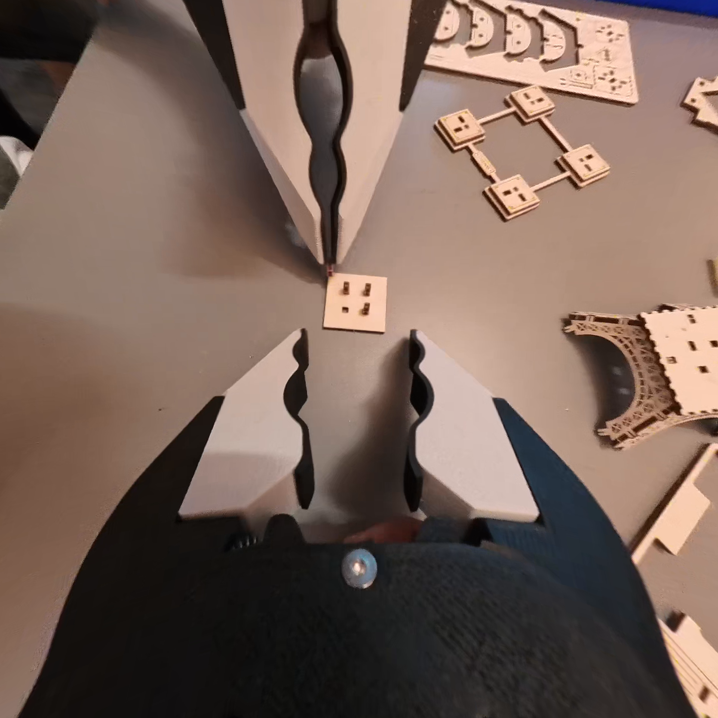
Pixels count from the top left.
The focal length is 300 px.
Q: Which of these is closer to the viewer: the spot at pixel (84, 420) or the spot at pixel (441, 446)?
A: The spot at pixel (441, 446).
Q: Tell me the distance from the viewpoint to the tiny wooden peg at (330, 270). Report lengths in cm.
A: About 15.8 cm.
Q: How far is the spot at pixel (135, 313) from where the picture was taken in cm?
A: About 15.3 cm.
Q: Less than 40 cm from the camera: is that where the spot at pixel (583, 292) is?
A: Yes.
